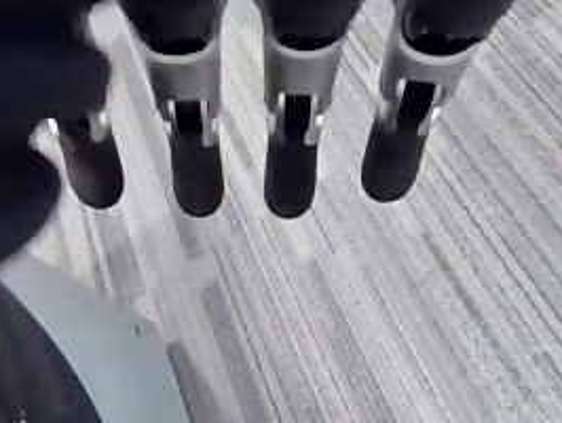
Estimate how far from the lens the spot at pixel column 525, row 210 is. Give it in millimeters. 618 millimeters.
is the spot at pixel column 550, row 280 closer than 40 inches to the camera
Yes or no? Yes.
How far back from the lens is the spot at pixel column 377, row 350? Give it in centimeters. 61.3 centimeters.
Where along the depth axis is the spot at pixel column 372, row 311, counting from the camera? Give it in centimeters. 63.7 centimeters.
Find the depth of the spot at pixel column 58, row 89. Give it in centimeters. 6.7 centimeters.
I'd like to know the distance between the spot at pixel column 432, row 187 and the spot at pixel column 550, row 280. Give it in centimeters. 16.0 centimeters.
